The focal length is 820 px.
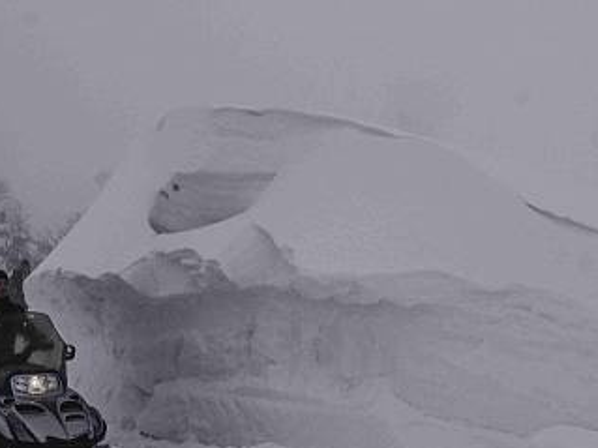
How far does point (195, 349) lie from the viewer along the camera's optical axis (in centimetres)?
1041

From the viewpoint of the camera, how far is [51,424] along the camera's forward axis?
7.24 m

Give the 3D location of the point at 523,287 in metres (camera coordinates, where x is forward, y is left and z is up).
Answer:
(7.49, -2.08, -0.59)

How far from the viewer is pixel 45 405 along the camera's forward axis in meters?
7.39

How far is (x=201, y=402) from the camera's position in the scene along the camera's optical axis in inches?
390

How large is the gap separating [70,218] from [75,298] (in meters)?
39.8

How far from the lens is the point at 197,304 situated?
34.3 feet

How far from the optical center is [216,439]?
31.3ft

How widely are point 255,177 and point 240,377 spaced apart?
2.92 m

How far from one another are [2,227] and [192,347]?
106ft

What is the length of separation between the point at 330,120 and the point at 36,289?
5.72 m

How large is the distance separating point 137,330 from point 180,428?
6.23 ft

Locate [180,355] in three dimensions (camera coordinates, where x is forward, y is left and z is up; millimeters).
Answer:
(10683, 1553, -1736)

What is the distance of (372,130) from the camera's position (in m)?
10.4

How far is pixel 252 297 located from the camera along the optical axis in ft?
31.8

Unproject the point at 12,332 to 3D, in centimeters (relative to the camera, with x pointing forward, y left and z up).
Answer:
(810, 286, -109)

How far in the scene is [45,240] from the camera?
163 feet
